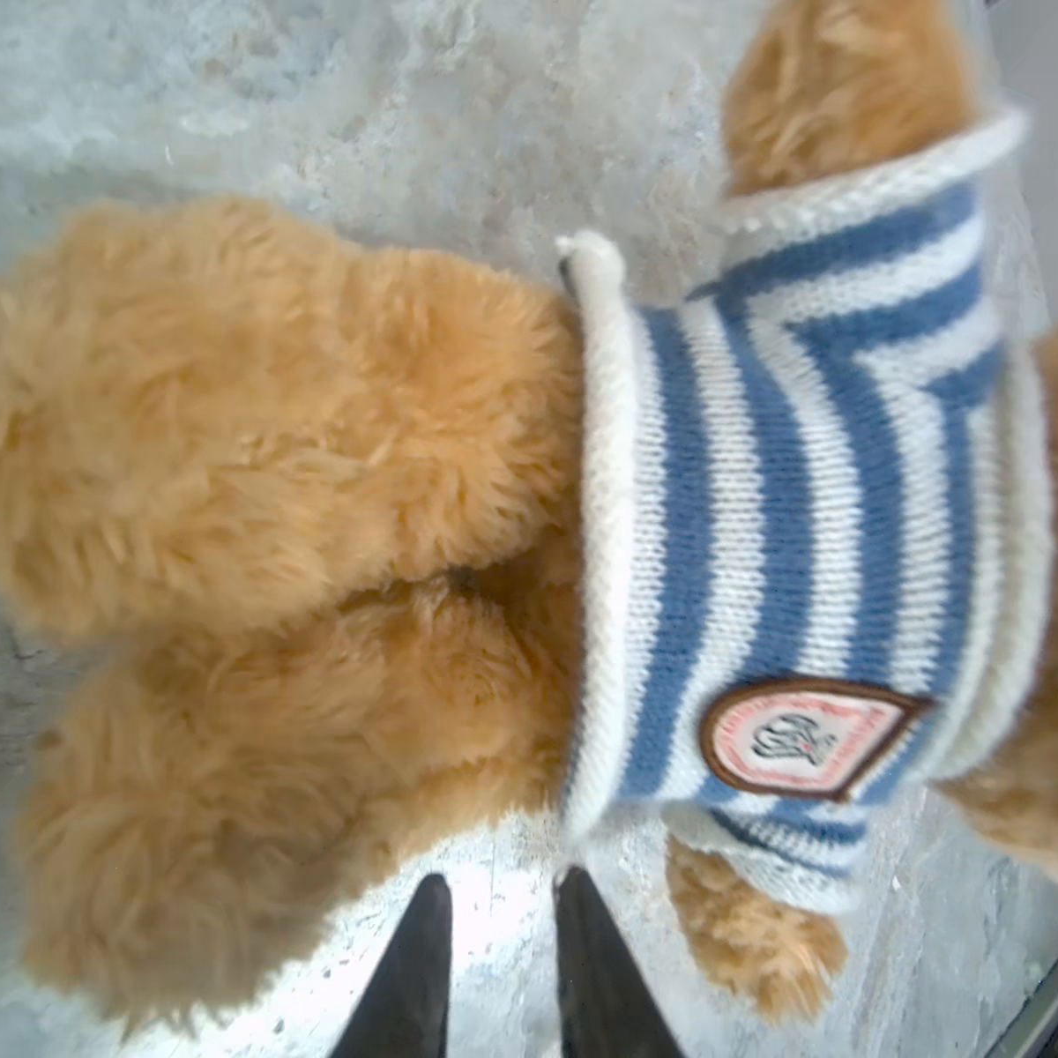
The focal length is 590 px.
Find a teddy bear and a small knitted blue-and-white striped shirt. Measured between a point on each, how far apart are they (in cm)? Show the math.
Teddy bear: at (281, 446), depth ≈ 8.0 cm
Small knitted blue-and-white striped shirt: at (816, 450), depth ≈ 9.4 cm
Offset across the image ≈ 8.0 cm
Depth offset = 9.4 − 8.0 = 1.4 cm
Distance = √(offset across the image² + depth offset²) = √(8.0² + 1.4²) = 8.1 cm
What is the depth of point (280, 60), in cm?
16.9
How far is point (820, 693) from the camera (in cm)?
9.5
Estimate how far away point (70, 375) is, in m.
0.07
